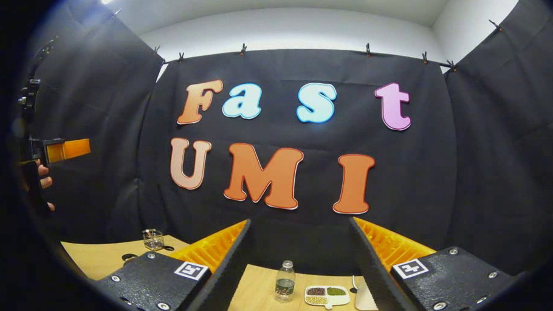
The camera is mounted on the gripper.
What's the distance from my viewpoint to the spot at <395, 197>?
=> 57.7 cm
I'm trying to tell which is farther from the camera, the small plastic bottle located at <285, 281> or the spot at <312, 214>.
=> The spot at <312, 214>
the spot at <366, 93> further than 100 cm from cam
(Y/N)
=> N
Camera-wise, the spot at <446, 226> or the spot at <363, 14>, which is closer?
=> The spot at <446, 226>
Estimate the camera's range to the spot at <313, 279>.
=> 60.7 cm
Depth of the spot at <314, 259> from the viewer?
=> 64.4 cm
